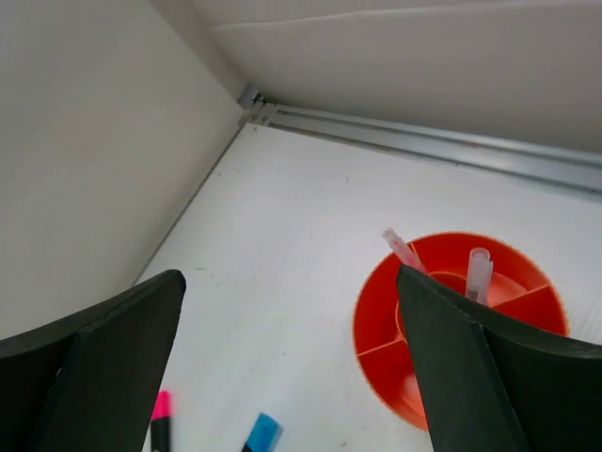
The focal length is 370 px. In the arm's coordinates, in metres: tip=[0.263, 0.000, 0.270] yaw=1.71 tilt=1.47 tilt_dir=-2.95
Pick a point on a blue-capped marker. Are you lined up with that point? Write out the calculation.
Blue-capped marker: pixel (261, 440)
Where the gripper would land, going straight down: (438, 384)
Error right in the picture ~ -0.183 m
Error up in the picture ~ -0.040 m
Picture right, in the arm's axes = (cos(yaw), sin(yaw)) = (cos(1.71), sin(1.71)) = (-0.139, 0.990)
Picture up, in the arm's axes = (-sin(yaw), cos(yaw)) = (-0.990, -0.139)
Move = error right * picture right + error up * picture up = -0.183 * (-0.139, 0.990) + (-0.040) * (-0.990, -0.139) = (0.065, -0.176) m
Goal = tip + move = (0.263, 0.000) + (0.065, -0.176) = (0.328, -0.176) m
Distance to move = sqrt(0.065**2 + (-0.176)**2) = 0.188 m
Lined up (within 0.02 m)? 0.188 >= 0.02, so no
